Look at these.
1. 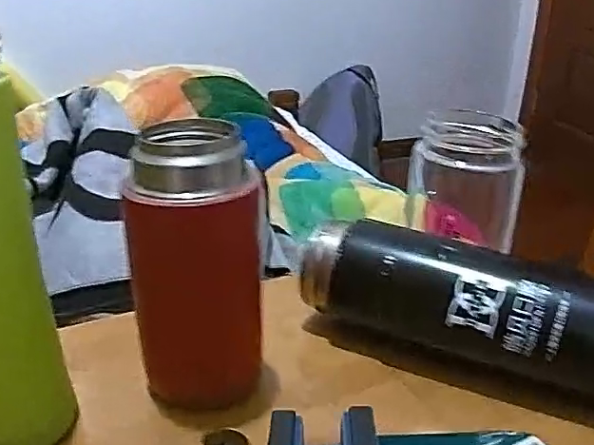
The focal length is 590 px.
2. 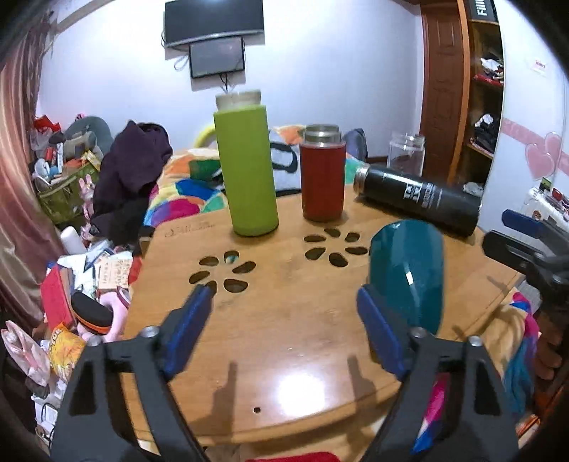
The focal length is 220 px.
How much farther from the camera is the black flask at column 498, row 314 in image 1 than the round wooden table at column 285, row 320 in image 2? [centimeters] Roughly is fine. 9 centimetres
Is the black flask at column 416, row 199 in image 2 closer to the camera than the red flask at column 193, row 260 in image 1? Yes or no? no
